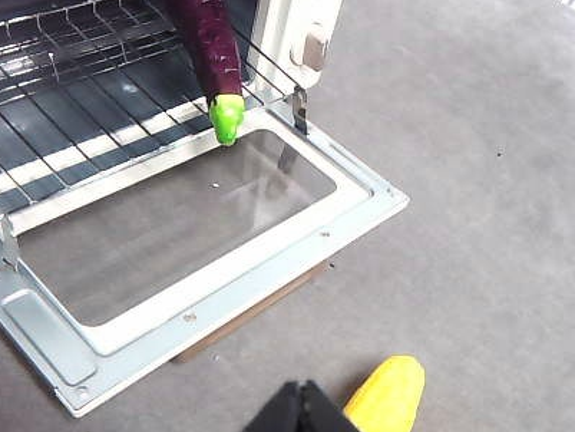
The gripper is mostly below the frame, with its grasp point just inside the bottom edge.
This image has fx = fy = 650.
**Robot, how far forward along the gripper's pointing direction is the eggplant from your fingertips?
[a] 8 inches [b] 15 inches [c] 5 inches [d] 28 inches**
b

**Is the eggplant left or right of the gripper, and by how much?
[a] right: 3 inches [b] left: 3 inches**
b

